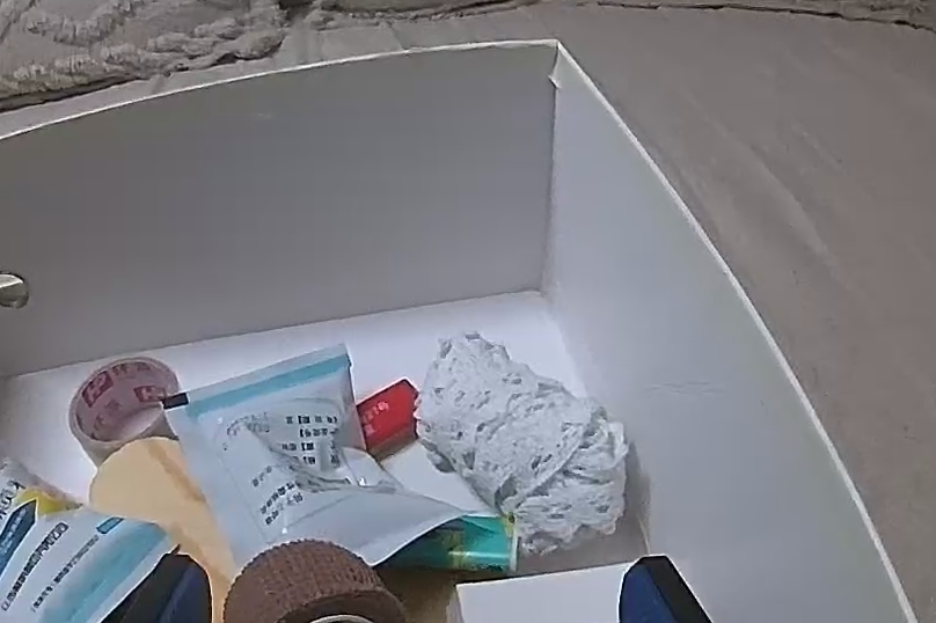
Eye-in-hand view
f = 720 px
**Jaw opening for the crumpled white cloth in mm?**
42

